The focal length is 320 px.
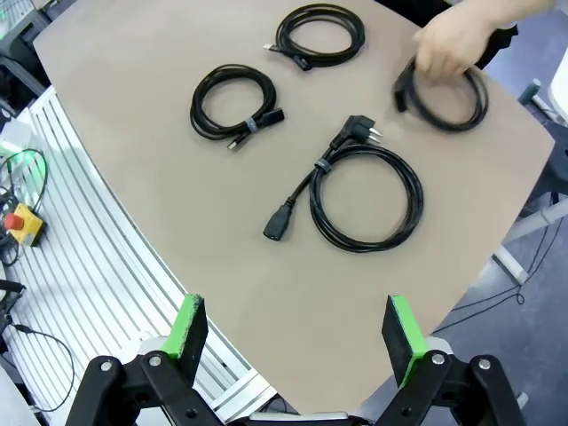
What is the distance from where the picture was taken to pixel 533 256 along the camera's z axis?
3.868 ft

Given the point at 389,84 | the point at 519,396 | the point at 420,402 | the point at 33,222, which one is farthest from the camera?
the point at 519,396

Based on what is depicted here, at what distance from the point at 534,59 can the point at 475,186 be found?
201.2 centimetres

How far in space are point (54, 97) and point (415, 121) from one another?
978 mm

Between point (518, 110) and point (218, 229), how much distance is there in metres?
0.534

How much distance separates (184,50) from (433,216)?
51.5 centimetres

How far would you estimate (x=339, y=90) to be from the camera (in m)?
0.465

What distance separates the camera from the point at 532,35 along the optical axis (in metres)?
1.516

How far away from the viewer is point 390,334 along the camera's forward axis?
12.6cm

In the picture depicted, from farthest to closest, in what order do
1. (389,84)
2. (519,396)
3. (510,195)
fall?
1. (519,396)
2. (389,84)
3. (510,195)

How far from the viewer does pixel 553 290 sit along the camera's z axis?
1.120 m

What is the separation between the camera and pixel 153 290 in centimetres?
56.0

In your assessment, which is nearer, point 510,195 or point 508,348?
point 510,195

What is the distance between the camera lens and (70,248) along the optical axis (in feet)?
1.978

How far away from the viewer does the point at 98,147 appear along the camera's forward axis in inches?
19.12

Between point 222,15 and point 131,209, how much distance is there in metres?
0.416

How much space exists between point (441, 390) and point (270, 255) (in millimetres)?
327

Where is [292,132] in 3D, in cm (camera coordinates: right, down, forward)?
(1.1, -12.4, 45.2)

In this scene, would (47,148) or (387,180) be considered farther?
(47,148)

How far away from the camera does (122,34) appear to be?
22.39 inches

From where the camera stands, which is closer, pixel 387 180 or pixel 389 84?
pixel 387 180

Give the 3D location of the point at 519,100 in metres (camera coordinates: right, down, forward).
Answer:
(1.331, -0.668, 1.381)

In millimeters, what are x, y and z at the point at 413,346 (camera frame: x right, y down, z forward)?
(46, 46, 102)
